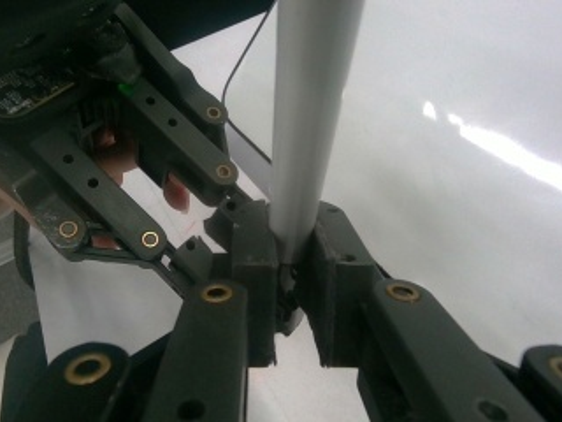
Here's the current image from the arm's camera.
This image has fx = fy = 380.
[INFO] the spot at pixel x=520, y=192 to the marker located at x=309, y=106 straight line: 14.6 cm
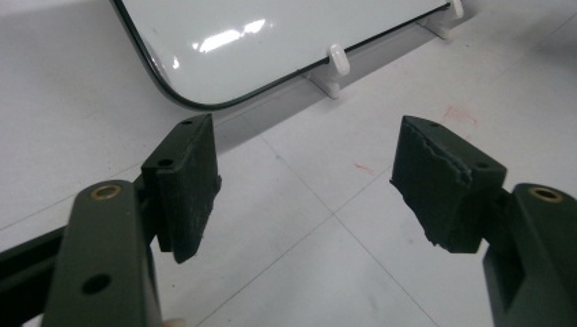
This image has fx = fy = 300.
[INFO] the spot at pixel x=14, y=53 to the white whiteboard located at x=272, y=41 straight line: 17.9 cm
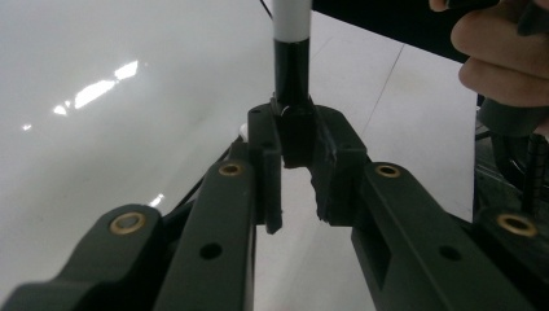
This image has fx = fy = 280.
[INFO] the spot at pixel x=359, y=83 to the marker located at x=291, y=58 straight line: 26.5 cm
